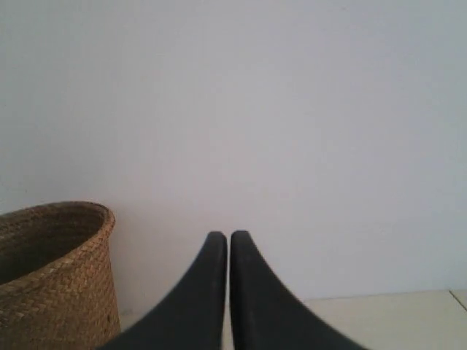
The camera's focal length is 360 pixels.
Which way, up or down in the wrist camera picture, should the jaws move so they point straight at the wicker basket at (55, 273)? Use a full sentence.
From the wrist cam's viewpoint, getting the tool on the wicker basket at (55, 273) means going down.
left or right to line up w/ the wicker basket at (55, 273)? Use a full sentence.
With the gripper as reference, the wicker basket at (55, 273) sits to the left.
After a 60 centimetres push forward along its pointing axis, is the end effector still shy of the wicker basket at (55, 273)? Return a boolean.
False
